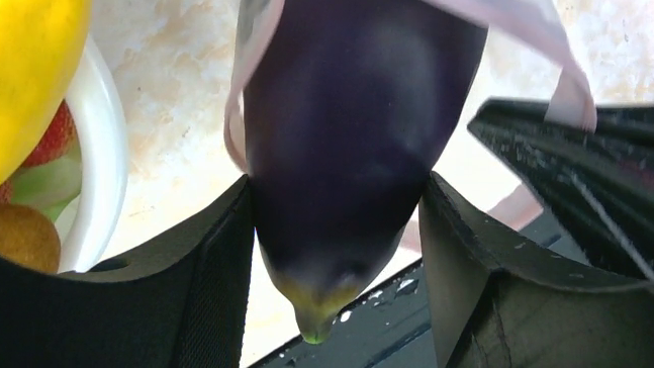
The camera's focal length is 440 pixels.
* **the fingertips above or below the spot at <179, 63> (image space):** Below.
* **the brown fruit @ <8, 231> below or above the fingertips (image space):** Below.
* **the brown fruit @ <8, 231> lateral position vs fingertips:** Left by 11.7 cm.
